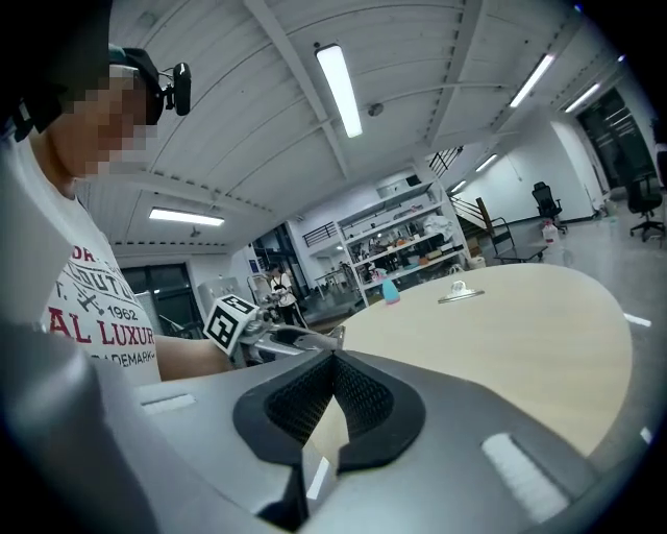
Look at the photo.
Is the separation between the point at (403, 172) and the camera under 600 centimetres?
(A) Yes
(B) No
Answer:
A
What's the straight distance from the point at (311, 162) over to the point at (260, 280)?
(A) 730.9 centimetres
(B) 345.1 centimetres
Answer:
B
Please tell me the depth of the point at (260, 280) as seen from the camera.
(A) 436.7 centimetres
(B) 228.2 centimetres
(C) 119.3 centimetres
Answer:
A
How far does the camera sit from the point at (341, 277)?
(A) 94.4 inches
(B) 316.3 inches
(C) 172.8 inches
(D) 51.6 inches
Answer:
C
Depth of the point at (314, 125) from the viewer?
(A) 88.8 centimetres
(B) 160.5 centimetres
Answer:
B
